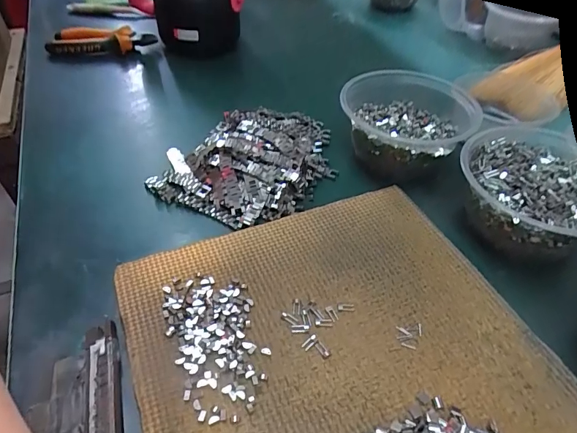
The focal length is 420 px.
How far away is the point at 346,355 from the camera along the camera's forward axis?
0.931 ft

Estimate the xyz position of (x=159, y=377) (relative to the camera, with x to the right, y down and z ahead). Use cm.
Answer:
(-8.2, 10.2, 26.6)

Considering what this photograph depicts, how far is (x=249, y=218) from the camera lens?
1.218 ft

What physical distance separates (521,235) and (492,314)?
0.066m

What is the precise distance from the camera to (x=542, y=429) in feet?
0.839

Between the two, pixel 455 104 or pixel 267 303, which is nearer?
pixel 267 303

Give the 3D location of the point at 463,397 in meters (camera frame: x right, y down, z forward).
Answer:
(0.110, 0.114, 0.265)

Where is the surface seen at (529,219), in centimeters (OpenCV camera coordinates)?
(18.0, 0.2, 31.4)

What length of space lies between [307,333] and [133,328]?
12.0 cm

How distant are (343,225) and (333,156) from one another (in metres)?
0.113

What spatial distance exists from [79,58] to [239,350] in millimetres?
513

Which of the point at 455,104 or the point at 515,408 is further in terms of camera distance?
the point at 455,104

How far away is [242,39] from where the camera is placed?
0.612 meters

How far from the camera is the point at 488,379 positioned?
0.275 m

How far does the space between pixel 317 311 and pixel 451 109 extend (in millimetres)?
279

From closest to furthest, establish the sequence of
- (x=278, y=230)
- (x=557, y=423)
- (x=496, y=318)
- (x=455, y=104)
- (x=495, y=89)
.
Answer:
(x=557, y=423)
(x=496, y=318)
(x=278, y=230)
(x=455, y=104)
(x=495, y=89)

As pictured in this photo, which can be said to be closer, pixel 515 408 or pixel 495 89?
pixel 515 408

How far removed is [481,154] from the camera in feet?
1.212

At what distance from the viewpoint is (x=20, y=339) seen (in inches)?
11.44

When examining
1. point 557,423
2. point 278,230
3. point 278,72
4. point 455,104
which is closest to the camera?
point 557,423

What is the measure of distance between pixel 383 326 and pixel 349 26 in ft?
1.964

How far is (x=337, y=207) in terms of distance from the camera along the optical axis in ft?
1.255

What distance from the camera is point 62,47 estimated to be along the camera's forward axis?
23.11 inches
